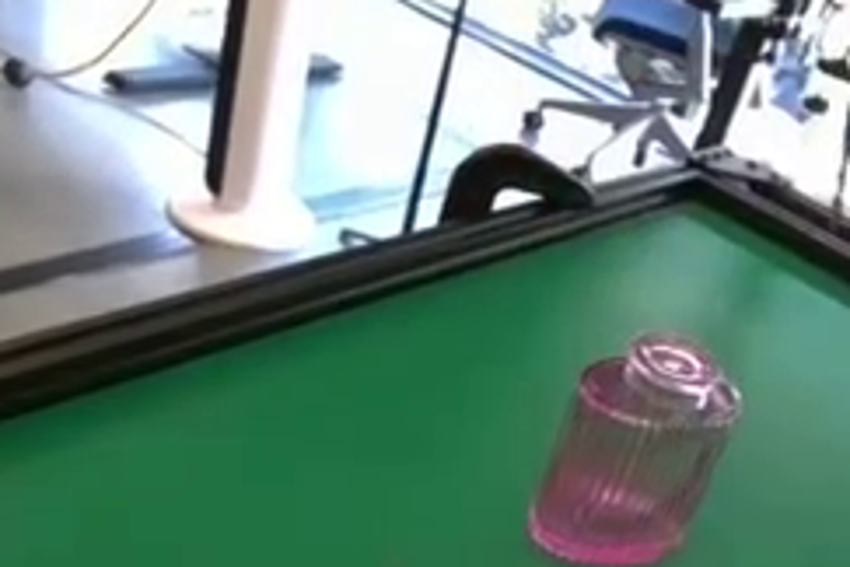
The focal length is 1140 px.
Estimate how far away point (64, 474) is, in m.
0.375
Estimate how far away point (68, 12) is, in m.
2.921
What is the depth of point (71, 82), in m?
2.619
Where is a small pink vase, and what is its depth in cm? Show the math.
Location: (631, 460)
Opposite edges: (584, 564), (685, 341)
Apparent size = sqrt((685 - 584)**2 + (564 - 341)**2) = 245 px
Physical size ~ 9.0 cm
Distance = focal length * physical size / apparent size = 1140 * 9.0 / 245 = 41.9 cm
